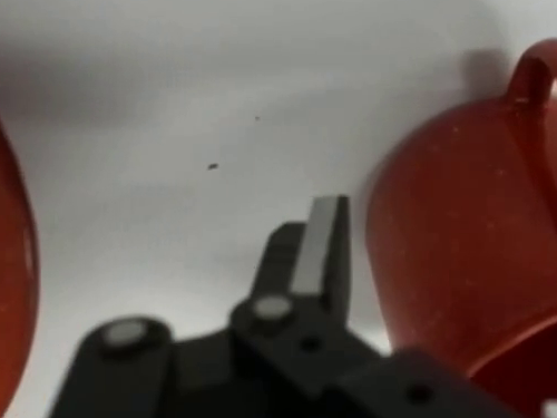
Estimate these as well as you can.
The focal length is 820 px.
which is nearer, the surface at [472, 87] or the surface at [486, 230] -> the surface at [486, 230]
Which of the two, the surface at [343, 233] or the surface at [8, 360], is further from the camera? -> the surface at [8, 360]
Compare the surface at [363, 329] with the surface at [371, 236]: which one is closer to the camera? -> the surface at [371, 236]
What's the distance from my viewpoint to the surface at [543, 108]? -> 18.8 centimeters
